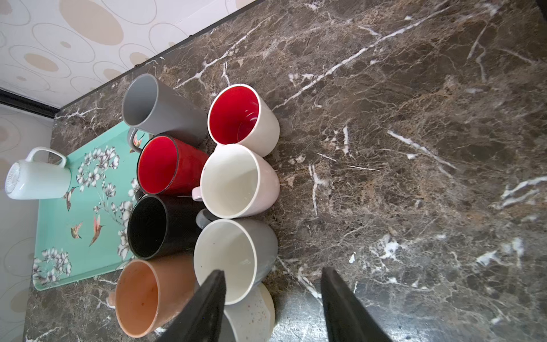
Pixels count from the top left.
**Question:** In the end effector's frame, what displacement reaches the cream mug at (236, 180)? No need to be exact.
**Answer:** left 5 cm; down 5 cm; forward 18 cm

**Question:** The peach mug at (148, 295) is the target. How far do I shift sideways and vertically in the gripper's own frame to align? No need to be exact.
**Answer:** left 19 cm; down 21 cm

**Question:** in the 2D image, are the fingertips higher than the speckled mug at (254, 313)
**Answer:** yes

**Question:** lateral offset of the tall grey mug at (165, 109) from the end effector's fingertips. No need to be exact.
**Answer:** left 16 cm

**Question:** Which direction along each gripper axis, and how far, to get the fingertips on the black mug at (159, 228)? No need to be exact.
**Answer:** left 19 cm; down 14 cm; forward 18 cm

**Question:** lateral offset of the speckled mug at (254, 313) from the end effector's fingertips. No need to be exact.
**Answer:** left 2 cm

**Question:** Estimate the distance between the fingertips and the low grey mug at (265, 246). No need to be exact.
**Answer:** 14 cm

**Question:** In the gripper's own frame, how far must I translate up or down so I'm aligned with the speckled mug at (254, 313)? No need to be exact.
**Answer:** down 15 cm

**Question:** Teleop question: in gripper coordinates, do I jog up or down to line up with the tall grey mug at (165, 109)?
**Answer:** up

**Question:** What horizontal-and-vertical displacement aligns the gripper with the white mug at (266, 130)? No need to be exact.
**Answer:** left 1 cm; up 1 cm

